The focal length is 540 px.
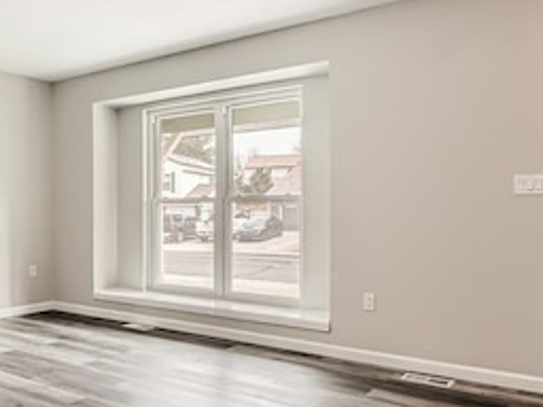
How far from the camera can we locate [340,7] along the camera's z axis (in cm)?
395

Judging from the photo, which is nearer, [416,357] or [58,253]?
[416,357]

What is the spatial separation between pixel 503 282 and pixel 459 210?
0.51m

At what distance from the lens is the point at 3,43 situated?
4.51 metres

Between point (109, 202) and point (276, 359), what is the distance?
2.77 m

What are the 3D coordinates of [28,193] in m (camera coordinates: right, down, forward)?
(-2.68, -0.11, 5.73)

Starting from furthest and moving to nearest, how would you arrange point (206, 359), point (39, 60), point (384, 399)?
1. point (39, 60)
2. point (206, 359)
3. point (384, 399)

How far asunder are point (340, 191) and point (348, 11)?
132 cm

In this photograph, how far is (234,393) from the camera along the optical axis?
329cm

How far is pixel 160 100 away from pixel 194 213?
1203 mm

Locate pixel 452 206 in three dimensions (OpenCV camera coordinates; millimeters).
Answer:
(1155, 19, 3667)

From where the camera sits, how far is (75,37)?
173 inches

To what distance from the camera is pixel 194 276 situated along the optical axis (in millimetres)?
5499

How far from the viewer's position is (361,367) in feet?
12.7

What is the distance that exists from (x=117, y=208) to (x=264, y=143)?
1.97 m

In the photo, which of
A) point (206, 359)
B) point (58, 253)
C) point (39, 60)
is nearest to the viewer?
point (206, 359)

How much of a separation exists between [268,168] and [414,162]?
59.1 inches

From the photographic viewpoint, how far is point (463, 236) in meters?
3.63

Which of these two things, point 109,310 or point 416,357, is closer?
point 416,357

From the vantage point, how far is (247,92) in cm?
498

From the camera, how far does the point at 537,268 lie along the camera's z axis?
3.41m

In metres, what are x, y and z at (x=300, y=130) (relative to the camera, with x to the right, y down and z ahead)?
(0.22, -0.63, 4.73)

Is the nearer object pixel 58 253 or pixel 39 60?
pixel 39 60
